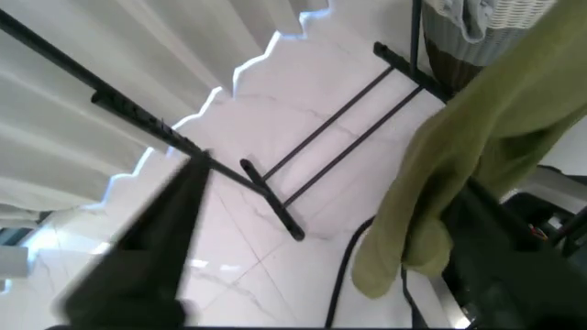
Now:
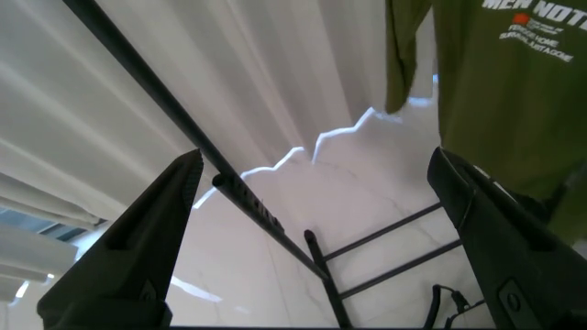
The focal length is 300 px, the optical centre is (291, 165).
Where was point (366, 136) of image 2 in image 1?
[277, 60]
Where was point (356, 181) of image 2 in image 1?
[277, 103]
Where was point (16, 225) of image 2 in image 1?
out of view
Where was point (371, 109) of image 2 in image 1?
[277, 33]
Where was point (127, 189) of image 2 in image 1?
[54, 173]
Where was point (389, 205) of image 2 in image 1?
[310, 116]
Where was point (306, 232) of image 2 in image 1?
[242, 161]
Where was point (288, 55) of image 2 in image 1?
out of view
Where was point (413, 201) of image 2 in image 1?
[329, 106]
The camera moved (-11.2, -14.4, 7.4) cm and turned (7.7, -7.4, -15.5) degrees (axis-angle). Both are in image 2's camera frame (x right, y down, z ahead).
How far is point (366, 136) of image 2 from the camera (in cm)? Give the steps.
In image 1: (277, 60)
Lens distortion: small
Corrected for the turn = (277, 60) rotated by (-7.7, 7.4, 15.5) degrees = (338, 108)
Disparity in x = 338 − 366 = -28 px
Pixels from centre = 338 − 291 = 47 px
Depth = (focal length × move right − pixels from centre × move ahead) / disparity = (300 × (-11.2) − 47 × 7.4) / (-28) = (-3360 − 347.8) / (-28) = -3707.8 / (-28) = 132.4 cm
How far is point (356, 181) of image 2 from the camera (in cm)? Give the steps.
In image 1: (277, 103)
Lens distortion: small
Corrected for the turn = (277, 103) rotated by (-7.7, 7.4, 15.5) degrees = (327, 147)
Disparity in y = 147 − 181 = -34 px
Pixels from centre = 147 − 165 = -18 px
Depth = (focal length × move down − pixels from centre × move ahead) / disparity = (300 × (-14.4) − (-18) × 7.4) / (-34) = (-4320 − (-133.2)) / (-34) = -4186.8 / (-34) = 123.1 cm
